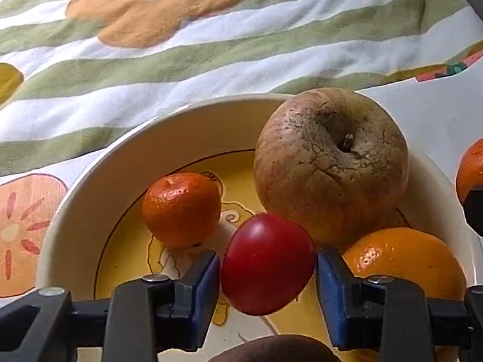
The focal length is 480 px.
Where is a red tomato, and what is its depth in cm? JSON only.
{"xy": [268, 262], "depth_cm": 13.8}
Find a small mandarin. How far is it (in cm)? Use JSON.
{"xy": [180, 209], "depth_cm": 21.2}
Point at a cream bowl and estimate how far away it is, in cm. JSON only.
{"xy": [66, 221], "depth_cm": 20.8}
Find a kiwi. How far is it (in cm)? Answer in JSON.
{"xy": [268, 361], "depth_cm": 15.9}
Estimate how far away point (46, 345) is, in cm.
7.4
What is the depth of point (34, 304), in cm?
8.8
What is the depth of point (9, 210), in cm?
25.0
